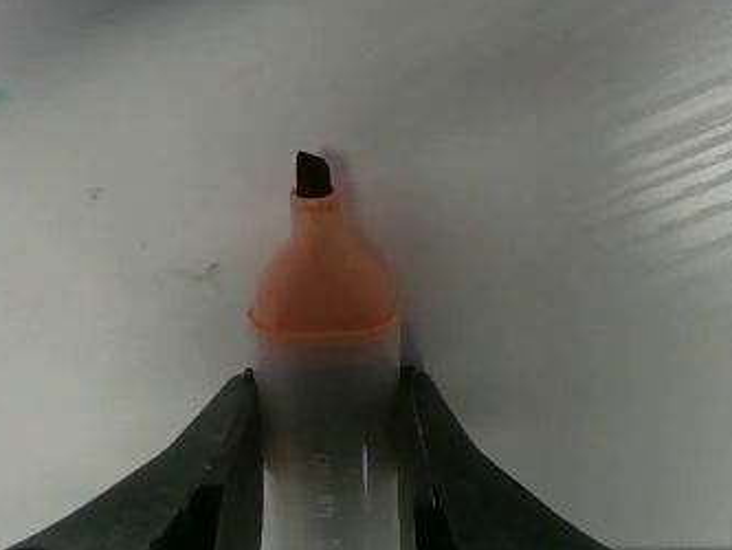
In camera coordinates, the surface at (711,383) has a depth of 5.7in.
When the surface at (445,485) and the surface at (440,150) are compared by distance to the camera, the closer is the surface at (445,485).
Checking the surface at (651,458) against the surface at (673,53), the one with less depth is the surface at (673,53).
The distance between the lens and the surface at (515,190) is 5.2in.
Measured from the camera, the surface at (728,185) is 5.0in away.
